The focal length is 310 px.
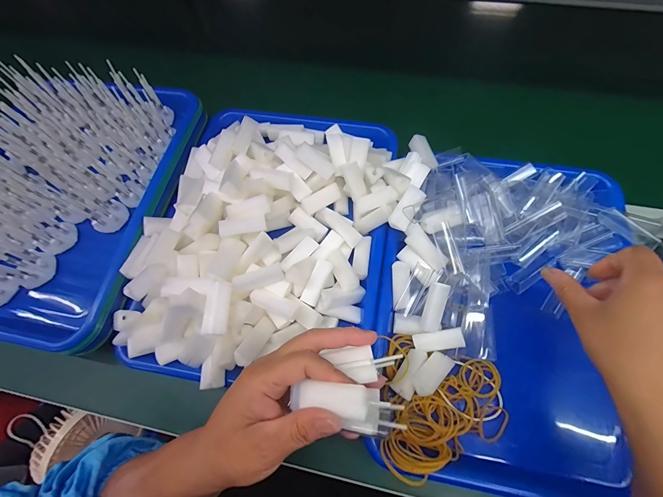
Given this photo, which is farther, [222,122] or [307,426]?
[222,122]

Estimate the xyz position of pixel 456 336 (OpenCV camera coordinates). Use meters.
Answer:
(0.117, 0.082, 0.295)

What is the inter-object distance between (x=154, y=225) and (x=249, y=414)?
0.755ft

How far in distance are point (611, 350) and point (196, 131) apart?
46.4cm

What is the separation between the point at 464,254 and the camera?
12.86 inches

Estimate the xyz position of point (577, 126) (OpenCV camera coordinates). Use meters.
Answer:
(0.930, -0.462, 1.192)

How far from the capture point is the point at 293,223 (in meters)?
0.367

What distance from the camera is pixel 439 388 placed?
0.292 m

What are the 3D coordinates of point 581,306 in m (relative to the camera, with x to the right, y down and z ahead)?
(0.194, 0.045, 0.245)

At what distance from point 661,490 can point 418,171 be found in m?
0.289

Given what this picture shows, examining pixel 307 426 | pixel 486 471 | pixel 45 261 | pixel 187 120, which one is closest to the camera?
pixel 307 426

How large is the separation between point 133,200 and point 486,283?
1.321 ft

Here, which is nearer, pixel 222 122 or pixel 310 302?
pixel 310 302

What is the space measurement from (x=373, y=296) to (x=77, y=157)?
0.394m

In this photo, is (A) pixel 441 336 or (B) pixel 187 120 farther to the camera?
(B) pixel 187 120

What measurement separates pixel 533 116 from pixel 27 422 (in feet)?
5.578

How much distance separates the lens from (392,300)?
0.312 meters

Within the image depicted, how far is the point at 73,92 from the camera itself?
386 millimetres

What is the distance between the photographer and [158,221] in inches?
13.18

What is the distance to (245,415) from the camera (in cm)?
19.7

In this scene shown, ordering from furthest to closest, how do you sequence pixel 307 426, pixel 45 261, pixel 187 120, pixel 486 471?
1. pixel 187 120
2. pixel 45 261
3. pixel 486 471
4. pixel 307 426

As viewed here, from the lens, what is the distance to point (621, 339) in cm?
21.2

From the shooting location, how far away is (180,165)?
37.9cm
